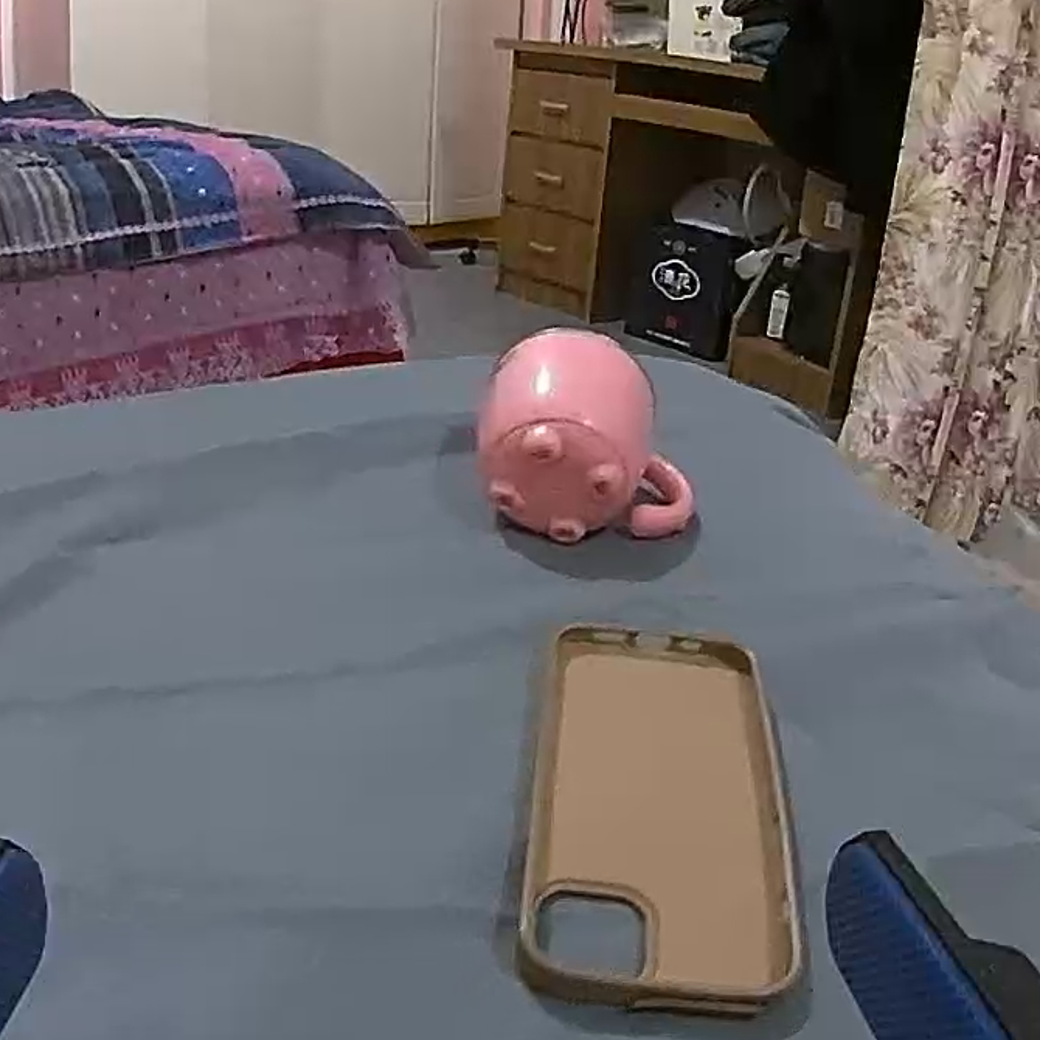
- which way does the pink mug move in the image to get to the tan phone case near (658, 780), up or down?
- down
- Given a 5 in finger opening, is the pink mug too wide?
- no
